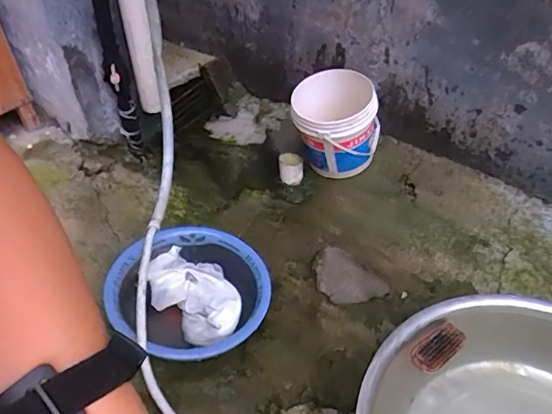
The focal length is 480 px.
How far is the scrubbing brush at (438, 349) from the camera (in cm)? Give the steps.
Edge pixels: (454, 325), (417, 368)
Actual span across the line of sight ≈ 11.4 cm
Span in pixels = √((454 − 417)² + (368 − 325)²) = 57 px
Depth = focal length × actual span / span in pixels = 480 × 11.4 / 57 = 96.0 cm
